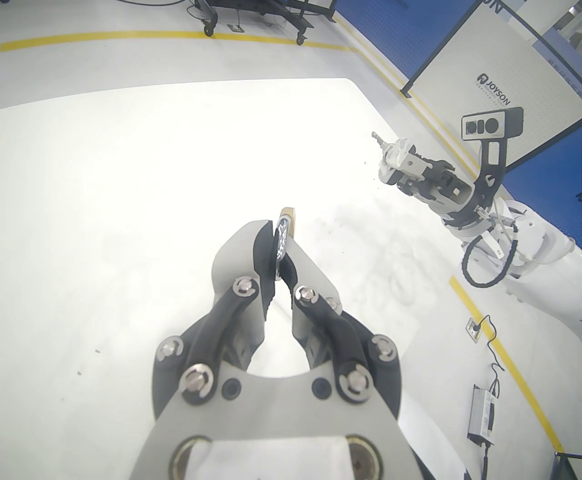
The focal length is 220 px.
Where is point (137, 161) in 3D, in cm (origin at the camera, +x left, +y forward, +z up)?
(20.5, 29.8, 11.0)

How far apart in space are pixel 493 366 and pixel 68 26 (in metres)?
3.562

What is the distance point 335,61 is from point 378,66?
627 mm

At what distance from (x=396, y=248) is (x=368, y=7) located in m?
3.200

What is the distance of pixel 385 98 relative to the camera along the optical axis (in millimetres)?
2240

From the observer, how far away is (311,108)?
496 mm

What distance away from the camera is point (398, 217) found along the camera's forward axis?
46.9 centimetres

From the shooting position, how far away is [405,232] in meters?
0.459

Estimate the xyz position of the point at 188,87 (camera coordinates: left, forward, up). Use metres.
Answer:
(0.174, 0.386, 0.280)

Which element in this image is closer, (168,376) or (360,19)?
(168,376)

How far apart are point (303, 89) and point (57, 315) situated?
60.3cm

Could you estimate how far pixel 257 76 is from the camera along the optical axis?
5.373 ft

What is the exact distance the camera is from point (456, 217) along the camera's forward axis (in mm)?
287

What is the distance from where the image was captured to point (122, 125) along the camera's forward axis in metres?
0.311

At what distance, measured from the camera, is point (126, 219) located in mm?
263

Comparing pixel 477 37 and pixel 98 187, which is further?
pixel 477 37

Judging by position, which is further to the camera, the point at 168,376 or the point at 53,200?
the point at 53,200
